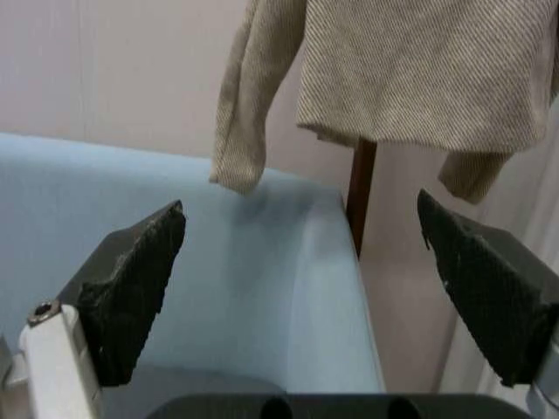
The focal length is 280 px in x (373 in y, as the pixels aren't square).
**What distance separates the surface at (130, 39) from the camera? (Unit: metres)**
0.706

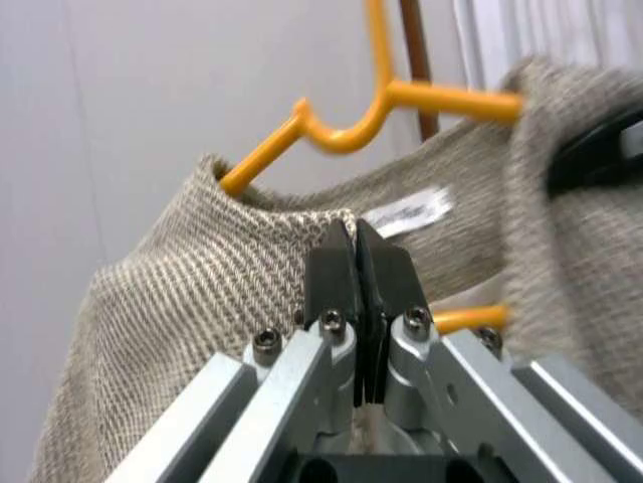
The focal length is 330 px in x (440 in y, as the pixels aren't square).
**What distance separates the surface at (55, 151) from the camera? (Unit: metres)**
0.540

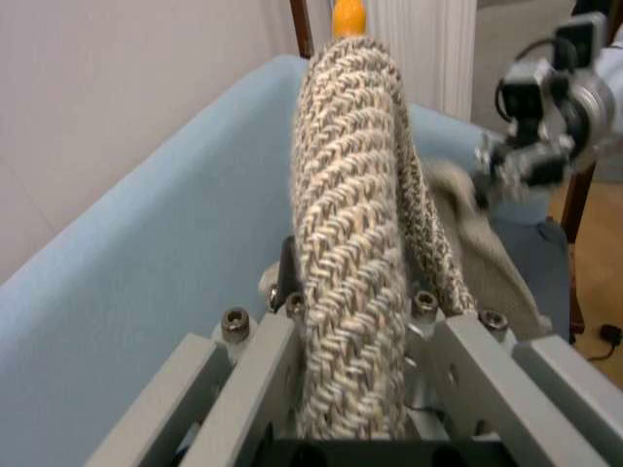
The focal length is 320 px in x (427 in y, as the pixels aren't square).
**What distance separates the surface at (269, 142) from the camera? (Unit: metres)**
0.793

